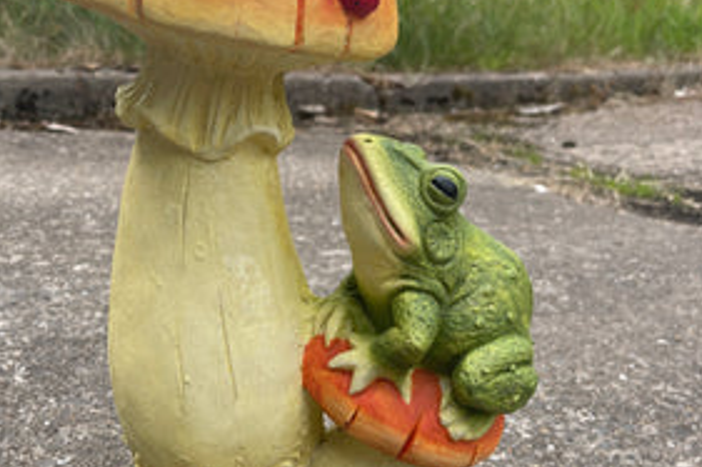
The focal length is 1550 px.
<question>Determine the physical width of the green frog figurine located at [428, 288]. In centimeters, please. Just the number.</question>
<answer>10.0</answer>
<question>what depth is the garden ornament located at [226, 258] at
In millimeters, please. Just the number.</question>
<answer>778</answer>
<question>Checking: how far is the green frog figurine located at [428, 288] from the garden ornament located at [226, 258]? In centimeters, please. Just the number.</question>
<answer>10.3</answer>
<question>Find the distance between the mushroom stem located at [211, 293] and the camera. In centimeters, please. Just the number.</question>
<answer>77.5</answer>
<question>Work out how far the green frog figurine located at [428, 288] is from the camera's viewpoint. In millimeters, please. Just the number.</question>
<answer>757</answer>
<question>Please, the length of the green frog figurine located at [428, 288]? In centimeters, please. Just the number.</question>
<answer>15.6</answer>
